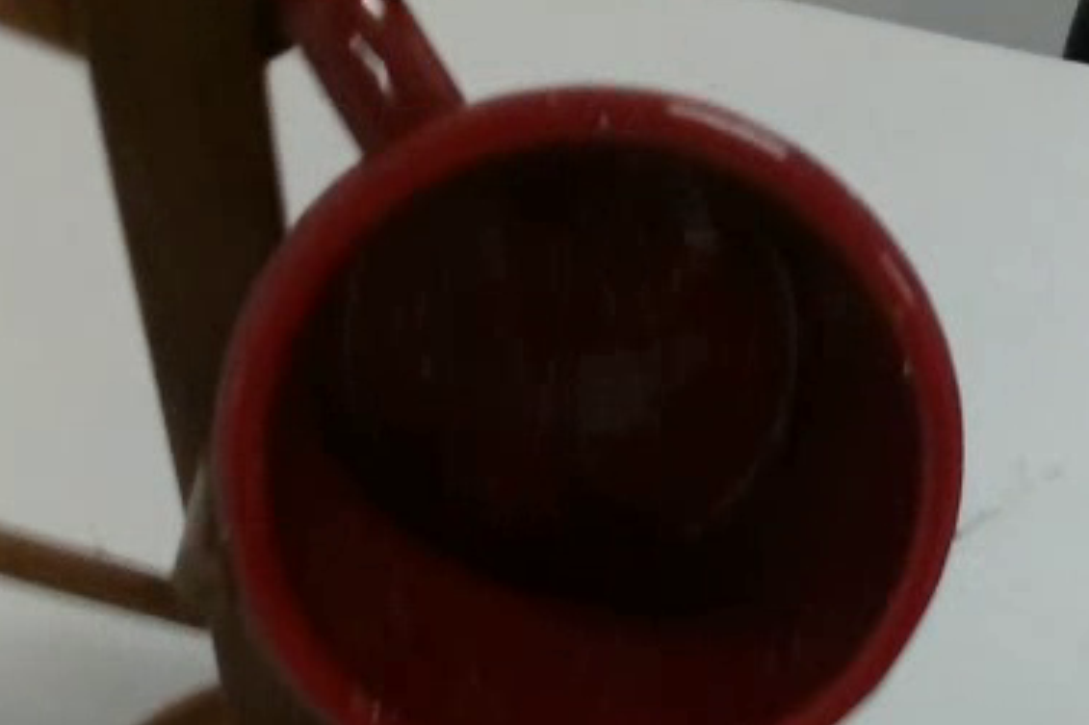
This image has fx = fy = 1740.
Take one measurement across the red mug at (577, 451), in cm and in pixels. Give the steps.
Physical span ≈ 9.7 cm
Endpoints: (253, 290), (915, 620)
Apparent span = √((915 - 253)² + (620 - 290)²) = 740 px
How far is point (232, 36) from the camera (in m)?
0.231
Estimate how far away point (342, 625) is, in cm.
25.1
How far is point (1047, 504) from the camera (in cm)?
56.2
